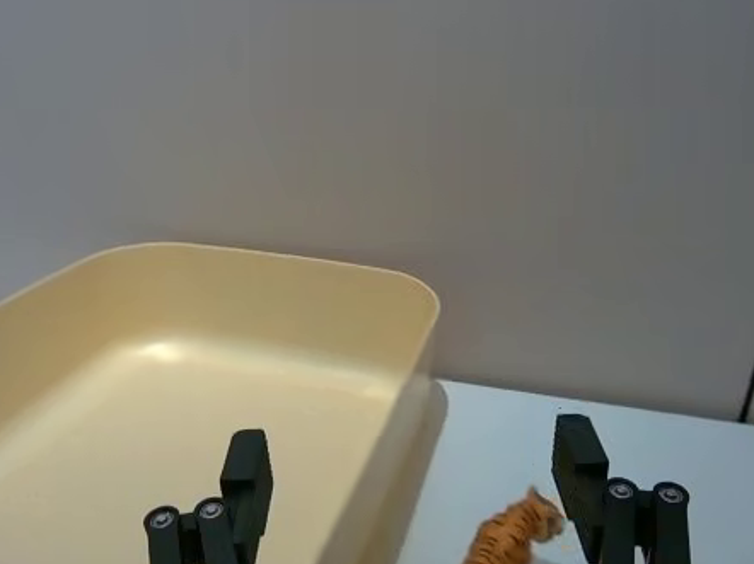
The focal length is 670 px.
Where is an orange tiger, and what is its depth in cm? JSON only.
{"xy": [497, 556], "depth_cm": 27.1}
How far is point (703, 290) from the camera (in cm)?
41.1
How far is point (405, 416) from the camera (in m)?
0.35
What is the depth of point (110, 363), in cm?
46.4
